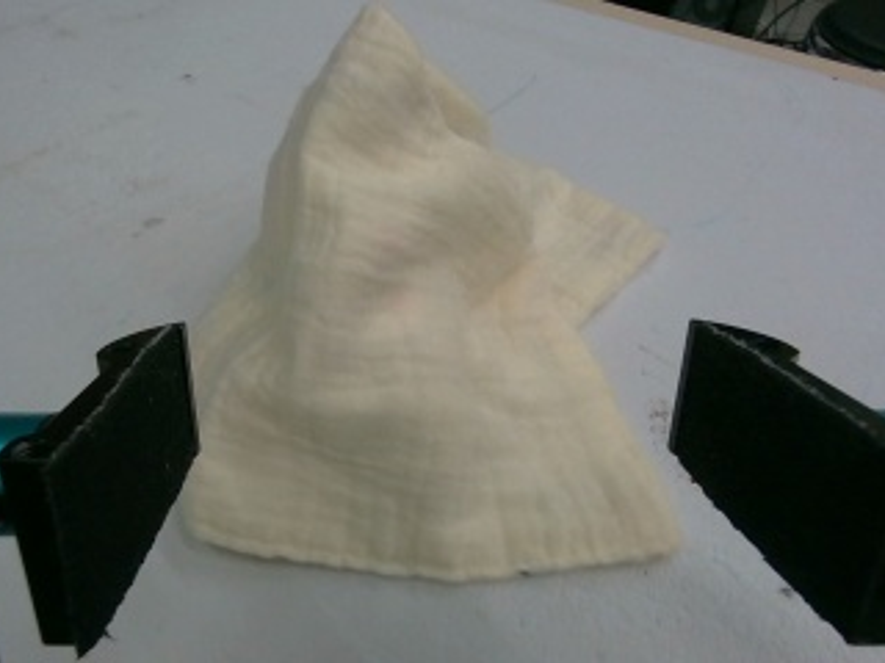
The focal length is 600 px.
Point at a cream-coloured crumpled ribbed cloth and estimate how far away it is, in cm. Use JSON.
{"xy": [421, 371], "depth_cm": 16.3}
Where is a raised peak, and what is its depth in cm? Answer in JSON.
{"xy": [380, 53], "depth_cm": 16.2}
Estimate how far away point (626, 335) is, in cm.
21.5
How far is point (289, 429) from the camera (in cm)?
16.7
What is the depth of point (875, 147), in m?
0.294
